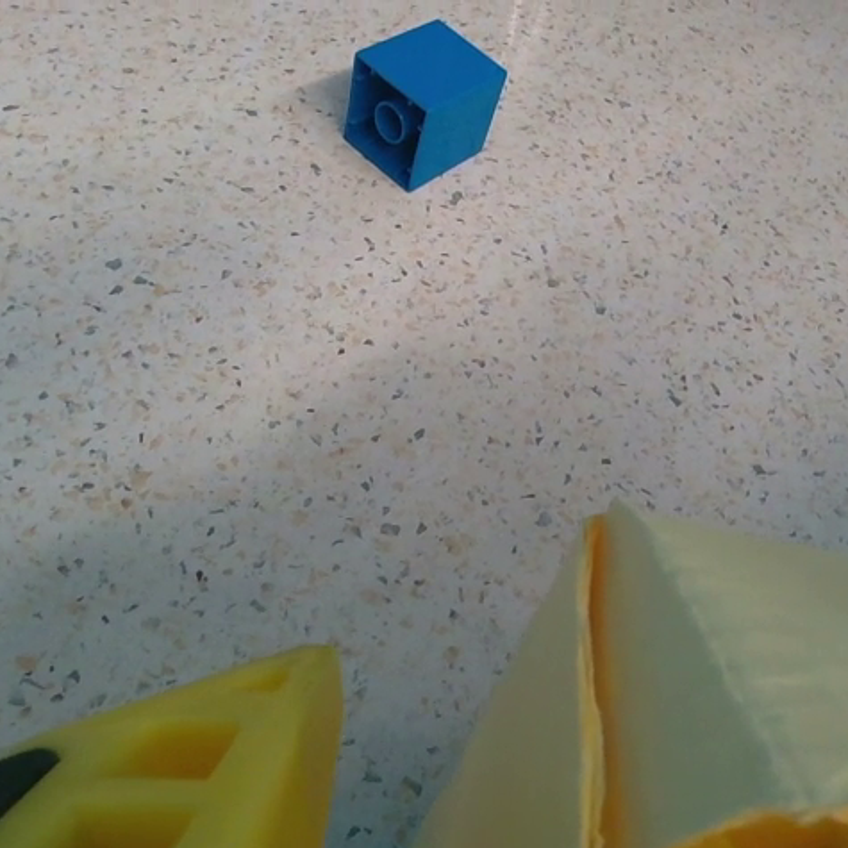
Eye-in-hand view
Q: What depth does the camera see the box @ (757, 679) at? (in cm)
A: The depth of the box @ (757, 679) is 5.9 centimetres.
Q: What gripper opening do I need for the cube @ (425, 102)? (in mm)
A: The real-world width of the cube @ (425, 102) is close to 53 millimetres.
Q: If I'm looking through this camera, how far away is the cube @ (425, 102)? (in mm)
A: Looking through the camera, the cube @ (425, 102) is about 204 millimetres away.
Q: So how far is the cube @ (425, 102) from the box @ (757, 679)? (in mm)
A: The real-world distance between the cube @ (425, 102) and the box @ (757, 679) is approximately 189 millimetres.
